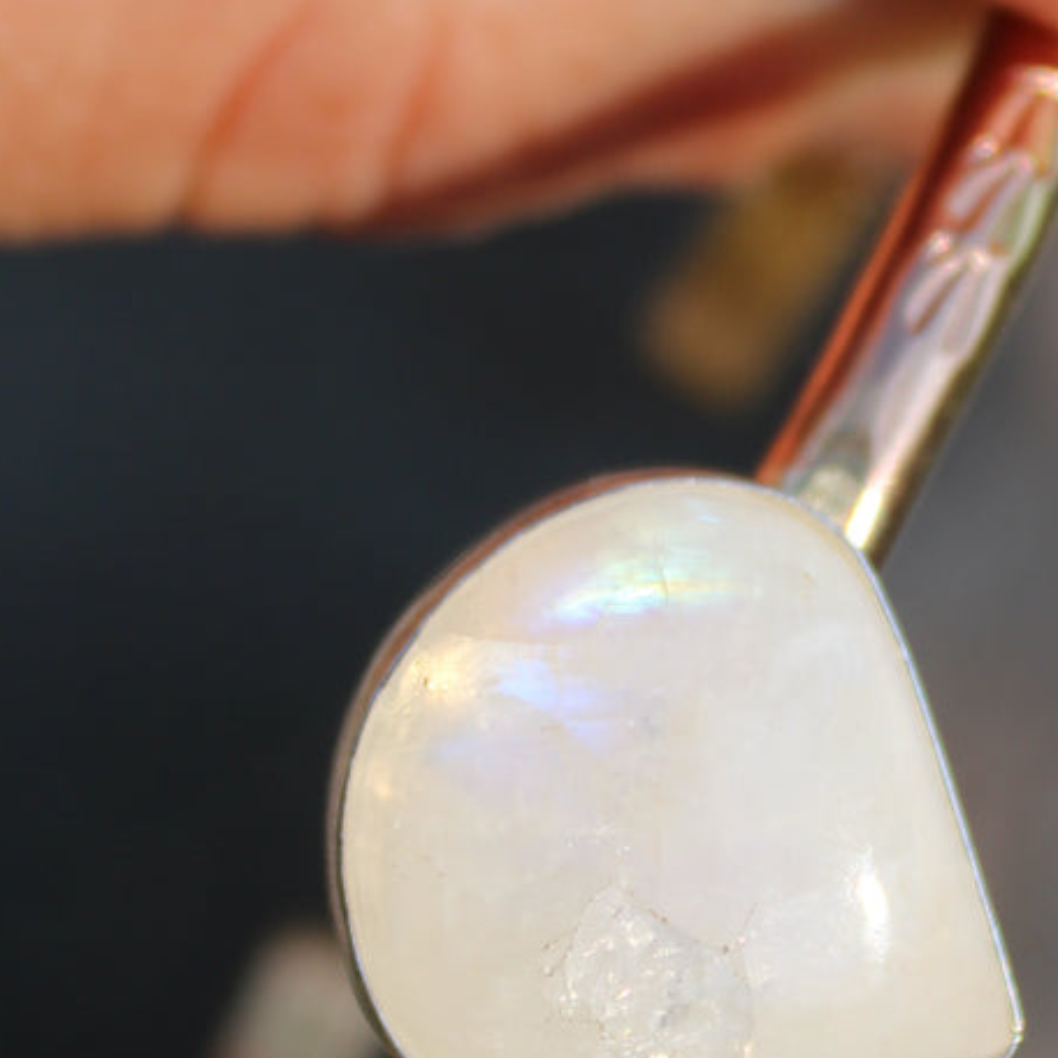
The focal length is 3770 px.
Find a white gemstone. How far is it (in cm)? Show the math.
Location: (664, 822)
Edges: (400, 636), (1003, 1056)
Apparent size = sqrt((1003 - 400)^2 + (1056 - 636)^2) = 735 px
Physical size ≈ 1.9 cm
Depth = focal length * physical size / apparent size = 3770 * 1.9 / 735 = 9.7 cm
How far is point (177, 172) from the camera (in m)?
0.134
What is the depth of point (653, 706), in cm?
9.9
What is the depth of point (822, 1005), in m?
0.099
